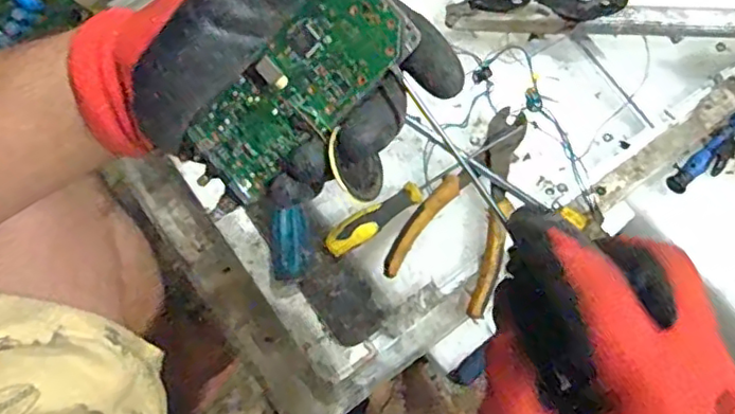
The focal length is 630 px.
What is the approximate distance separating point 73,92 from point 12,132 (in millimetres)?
35

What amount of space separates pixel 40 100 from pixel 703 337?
0.280 metres

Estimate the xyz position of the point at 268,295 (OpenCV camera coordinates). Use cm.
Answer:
(-7.7, 7.0, 50.6)

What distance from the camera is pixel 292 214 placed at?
502 millimetres

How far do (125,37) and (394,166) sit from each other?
0.288 m

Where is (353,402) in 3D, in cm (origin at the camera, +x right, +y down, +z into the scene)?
(-1.0, 15.1, 49.4)

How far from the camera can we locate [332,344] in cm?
49.9

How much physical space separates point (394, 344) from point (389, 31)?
11.87 inches

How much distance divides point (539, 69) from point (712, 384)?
1.254 ft

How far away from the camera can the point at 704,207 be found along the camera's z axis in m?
0.514

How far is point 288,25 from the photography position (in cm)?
27.2

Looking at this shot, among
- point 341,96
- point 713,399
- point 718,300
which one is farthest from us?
point 718,300

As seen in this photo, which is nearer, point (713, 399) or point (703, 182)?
point (713, 399)

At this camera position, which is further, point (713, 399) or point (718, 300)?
point (718, 300)

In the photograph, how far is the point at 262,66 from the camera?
27.7 cm

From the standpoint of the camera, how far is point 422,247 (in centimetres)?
51.0

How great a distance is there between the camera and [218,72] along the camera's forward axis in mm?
273

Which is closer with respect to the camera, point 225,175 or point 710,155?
point 225,175

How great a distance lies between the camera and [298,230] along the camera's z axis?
0.500m

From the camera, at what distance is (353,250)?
0.509 meters

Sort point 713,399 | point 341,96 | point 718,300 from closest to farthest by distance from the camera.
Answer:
point 713,399 < point 341,96 < point 718,300

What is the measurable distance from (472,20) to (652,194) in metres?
0.218

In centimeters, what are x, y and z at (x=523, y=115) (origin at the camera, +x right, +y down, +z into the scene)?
(13.3, -7.8, 52.0)
